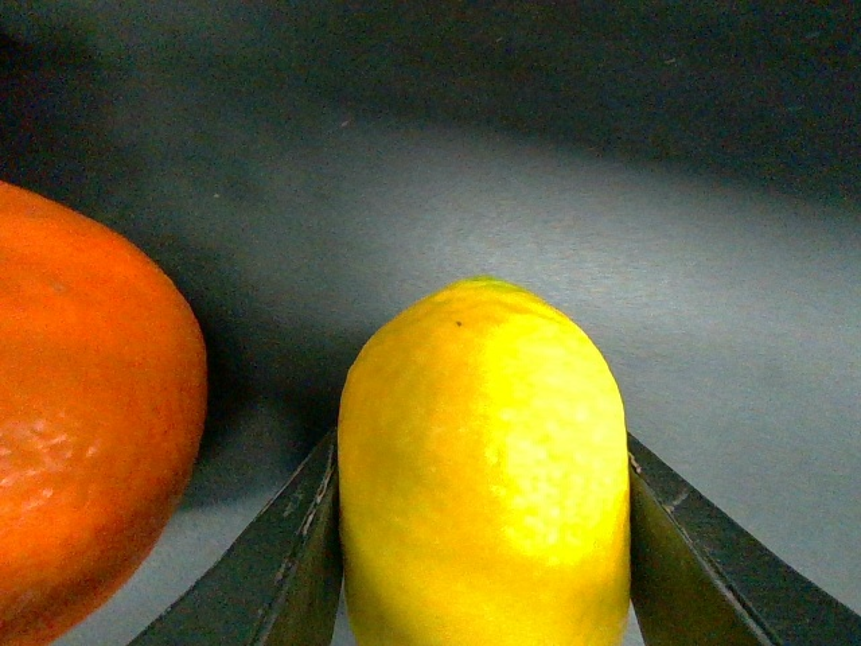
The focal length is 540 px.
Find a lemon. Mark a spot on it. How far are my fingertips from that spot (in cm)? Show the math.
Where the fingertips would meet: at (473, 450), depth: about 10.0 cm
Lemon: at (482, 440), depth: about 7.1 cm
Ahead = object depth - fingertip depth = 7.1 - 10.0 = -2.9 cm
Right of the fingertips: about -0.1 cm
Down from the fingertips: about -0.8 cm
Total distance = sqrt(ahead^2 + right^2 + down^2) = sqrt((-2.9)^2 + (-0.1)^2 + (-0.8)^2) = 3.0 cm
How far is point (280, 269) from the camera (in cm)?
13.5
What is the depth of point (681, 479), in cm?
8.1
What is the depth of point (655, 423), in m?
0.13
